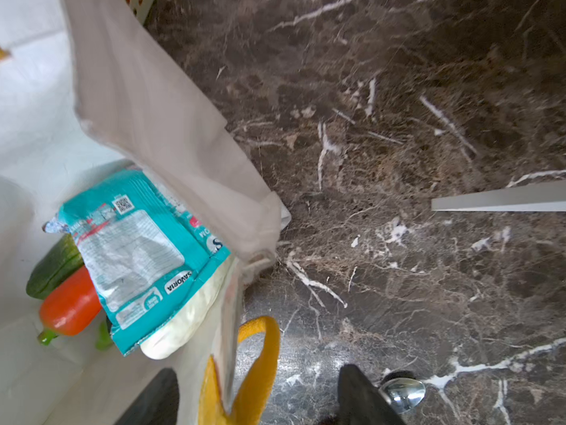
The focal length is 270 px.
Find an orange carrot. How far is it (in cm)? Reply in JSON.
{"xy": [69, 309], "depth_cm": 22.8}
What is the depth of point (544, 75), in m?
0.291
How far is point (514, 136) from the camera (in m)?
0.293
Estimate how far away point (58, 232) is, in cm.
23.6
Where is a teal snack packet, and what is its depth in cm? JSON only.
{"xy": [133, 255], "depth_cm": 19.4}
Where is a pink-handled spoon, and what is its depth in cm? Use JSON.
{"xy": [401, 395], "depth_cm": 28.8}
